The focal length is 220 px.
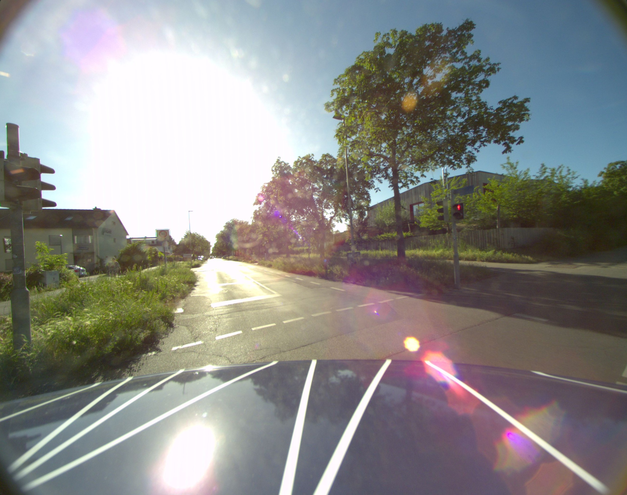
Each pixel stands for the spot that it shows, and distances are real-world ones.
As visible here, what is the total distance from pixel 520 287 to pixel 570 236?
12097 mm

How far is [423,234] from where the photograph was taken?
923 inches

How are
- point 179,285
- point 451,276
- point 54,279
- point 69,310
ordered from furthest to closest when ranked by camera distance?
point 54,279
point 179,285
point 451,276
point 69,310

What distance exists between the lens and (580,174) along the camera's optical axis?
21.1 meters

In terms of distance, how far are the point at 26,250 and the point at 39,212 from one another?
39199 mm

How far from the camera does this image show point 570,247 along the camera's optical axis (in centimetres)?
1401

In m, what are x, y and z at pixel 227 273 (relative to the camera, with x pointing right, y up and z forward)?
(-7.62, -2.02, 19.13)

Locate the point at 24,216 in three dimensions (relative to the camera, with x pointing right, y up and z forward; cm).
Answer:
(-424, 48, 322)

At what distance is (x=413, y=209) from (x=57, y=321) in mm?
31590

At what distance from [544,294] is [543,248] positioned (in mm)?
10583

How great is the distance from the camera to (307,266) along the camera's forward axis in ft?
46.9

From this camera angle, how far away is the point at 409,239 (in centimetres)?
2153

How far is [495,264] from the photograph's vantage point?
42.7 feet

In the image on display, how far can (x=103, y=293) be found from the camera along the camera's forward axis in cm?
684

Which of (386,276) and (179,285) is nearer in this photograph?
(386,276)

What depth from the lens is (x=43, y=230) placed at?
27.6 meters

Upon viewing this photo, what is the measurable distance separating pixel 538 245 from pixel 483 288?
10531 millimetres

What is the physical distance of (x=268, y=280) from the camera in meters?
13.1

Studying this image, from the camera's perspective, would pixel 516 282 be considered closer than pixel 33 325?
No

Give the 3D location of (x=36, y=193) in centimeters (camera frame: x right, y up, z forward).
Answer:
(-424, 85, 335)

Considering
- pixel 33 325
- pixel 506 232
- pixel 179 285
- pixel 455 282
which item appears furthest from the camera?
pixel 506 232

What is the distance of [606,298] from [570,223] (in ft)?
62.1

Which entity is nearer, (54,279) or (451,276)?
(451,276)
